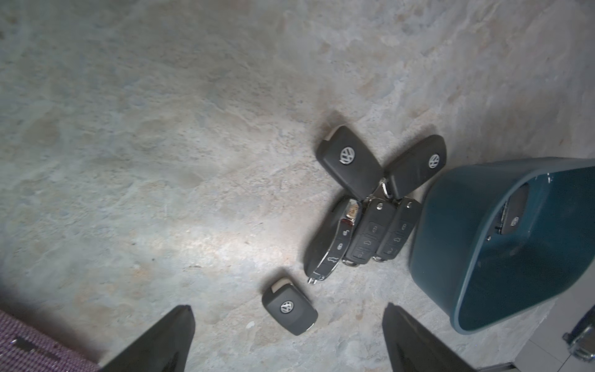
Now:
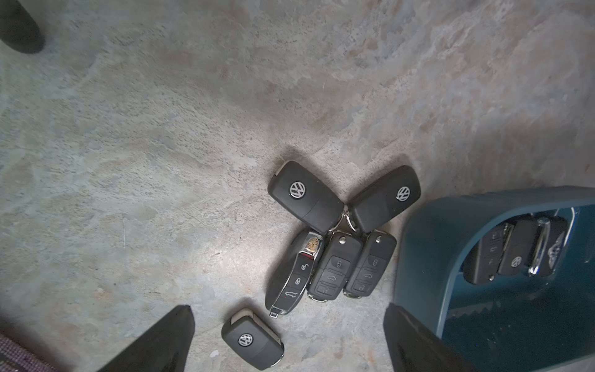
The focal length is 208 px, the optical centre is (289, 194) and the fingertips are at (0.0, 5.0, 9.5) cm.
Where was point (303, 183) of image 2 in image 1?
[353, 148]
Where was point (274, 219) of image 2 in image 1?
[315, 187]
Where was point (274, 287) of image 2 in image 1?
[316, 254]
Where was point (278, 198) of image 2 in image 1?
[327, 164]
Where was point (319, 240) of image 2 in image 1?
[358, 207]
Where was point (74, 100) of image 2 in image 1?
[114, 44]
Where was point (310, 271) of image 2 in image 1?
[350, 237]
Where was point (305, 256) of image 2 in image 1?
[345, 222]
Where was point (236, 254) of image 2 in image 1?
[278, 223]
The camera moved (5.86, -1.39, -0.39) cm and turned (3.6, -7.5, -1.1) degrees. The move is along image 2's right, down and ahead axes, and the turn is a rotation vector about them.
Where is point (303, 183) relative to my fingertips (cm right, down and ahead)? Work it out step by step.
Same point in image 1: (353, 148)
Lens distortion: small
With the camera's turn undone = (353, 148) rotated by (-3.6, 7.5, 1.1) degrees = (384, 161)
Parallax in x = 384 - 303 = 81 px
Pixels from centre = 384 - 289 = 95 px
Depth = (focal length * move right - pixels from centre * move ahead) / parallax = (208 * 5.86 - 95 * (-0.39)) / 81 = (1218.88 - (-37.05)) / 81 = 1255.93 / 81 = 15.5 cm
Right of the camera = (x - centre x) * depth / focal length = (303 - 289) * 15.5 / 208 = 1.0 cm
Down from the camera = (y - centre y) * depth / focal length = (183 - 194) * 15.5 / 208 = -0.8 cm
From the fingertips = (right, down, depth) - fingertips = (1.0, -0.8, 15.5) - (0.0, 5.0, 9.5) = (1.0, -5.8, 6.0) cm
Is that point where the fingertips would close? no
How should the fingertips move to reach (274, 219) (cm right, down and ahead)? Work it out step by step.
Same point in image 1: (315, 187)
Lens distortion: small
With the camera's turn undone = (315, 187) rotated by (-3.6, 7.5, 1.1) degrees = (343, 201)
Parallax in x = 343 - 274 = 69 px
Pixels from centre = 343 - 289 = 54 px
Depth = (focal length * move right - pixels from centre * move ahead) / parallax = (208 * 5.86 - 54 * (-0.39)) / 69 = (1218.88 - (-21.06)) / 69 = 1239.94 / 69 = 18.0 cm
Right of the camera ~ -1.3 cm
Down from the camera ~ 2.0 cm
From the fingertips = (right, down, depth) - fingertips = (-1.3, 2.0, 18.0) - (0.0, 5.0, 9.5) = (-1.3, -3.0, 8.5) cm
Is that point where the fingertips would close? no
